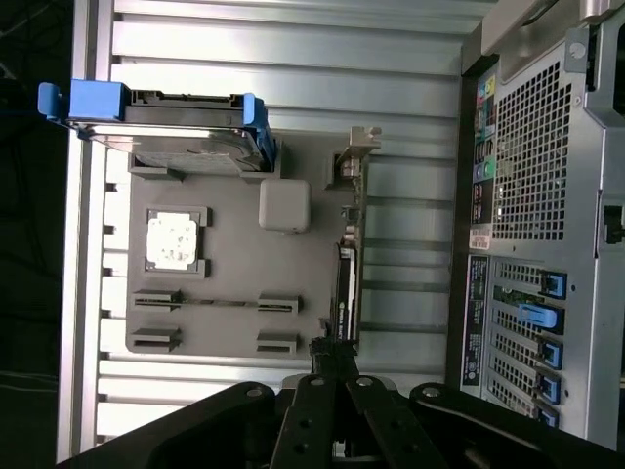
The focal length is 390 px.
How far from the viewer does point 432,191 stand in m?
0.365

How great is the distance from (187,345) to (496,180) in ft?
1.008

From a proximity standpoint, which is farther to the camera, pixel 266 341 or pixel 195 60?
pixel 195 60

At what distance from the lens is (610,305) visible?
197 mm

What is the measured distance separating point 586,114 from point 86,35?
0.410 m

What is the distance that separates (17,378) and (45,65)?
99.3cm

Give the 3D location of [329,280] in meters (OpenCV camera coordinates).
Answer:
(0.017, 0.039, 0.362)

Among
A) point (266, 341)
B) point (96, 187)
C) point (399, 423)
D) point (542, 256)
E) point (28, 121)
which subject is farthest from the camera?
point (28, 121)

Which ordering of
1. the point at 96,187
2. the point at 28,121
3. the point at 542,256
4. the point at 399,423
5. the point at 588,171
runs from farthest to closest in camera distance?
the point at 28,121, the point at 96,187, the point at 542,256, the point at 588,171, the point at 399,423

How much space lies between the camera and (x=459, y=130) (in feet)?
1.138

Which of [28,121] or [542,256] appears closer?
[542,256]

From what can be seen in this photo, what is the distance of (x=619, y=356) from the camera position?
19.8 cm

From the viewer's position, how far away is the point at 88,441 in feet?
1.191

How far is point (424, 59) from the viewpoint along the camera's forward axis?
0.362 metres

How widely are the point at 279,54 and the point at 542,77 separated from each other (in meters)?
0.223

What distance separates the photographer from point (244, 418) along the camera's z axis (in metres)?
0.094

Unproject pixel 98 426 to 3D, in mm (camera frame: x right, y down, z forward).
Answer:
(-205, 180, 366)

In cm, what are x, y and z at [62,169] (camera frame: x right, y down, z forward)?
(-78.0, -21.9, 119.5)

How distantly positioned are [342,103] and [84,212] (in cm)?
26.4

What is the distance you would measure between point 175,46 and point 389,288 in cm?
30.6

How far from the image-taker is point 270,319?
35.8 cm

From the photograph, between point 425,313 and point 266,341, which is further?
point 425,313

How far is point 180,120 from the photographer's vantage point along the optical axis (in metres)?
0.207
